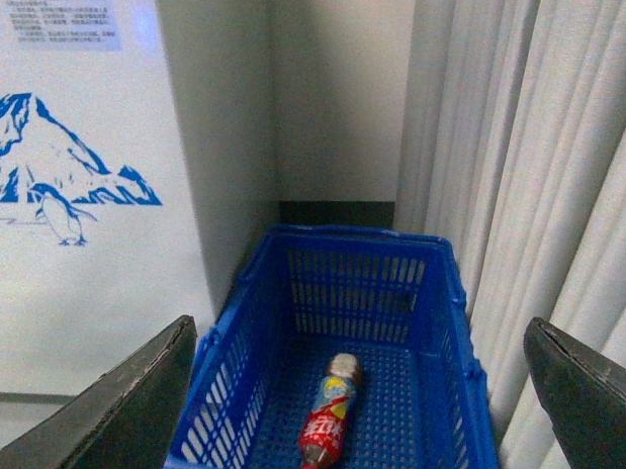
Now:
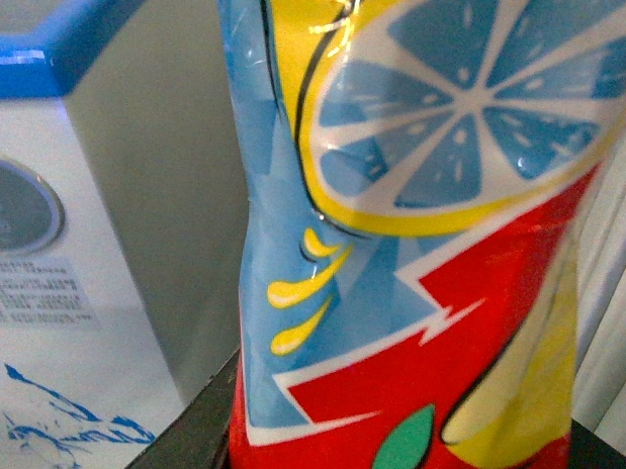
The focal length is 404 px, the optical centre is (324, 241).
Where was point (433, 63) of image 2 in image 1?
out of view
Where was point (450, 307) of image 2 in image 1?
out of view
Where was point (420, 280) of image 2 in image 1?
out of view
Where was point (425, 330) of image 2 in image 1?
out of view
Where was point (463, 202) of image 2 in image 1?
out of view
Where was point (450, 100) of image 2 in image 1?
out of view
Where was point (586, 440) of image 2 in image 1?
on the gripper
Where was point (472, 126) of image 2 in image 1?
out of view
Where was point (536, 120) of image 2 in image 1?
out of view
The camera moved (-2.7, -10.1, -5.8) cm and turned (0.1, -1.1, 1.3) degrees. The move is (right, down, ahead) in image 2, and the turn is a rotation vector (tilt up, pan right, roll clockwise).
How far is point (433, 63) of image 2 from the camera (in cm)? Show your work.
In image 1: out of view, so can't triangulate
Depth by eye ≈ 5.5 cm
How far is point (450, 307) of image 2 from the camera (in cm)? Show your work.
In image 1: out of view, so can't triangulate
Depth by eye ≈ 6.2 cm
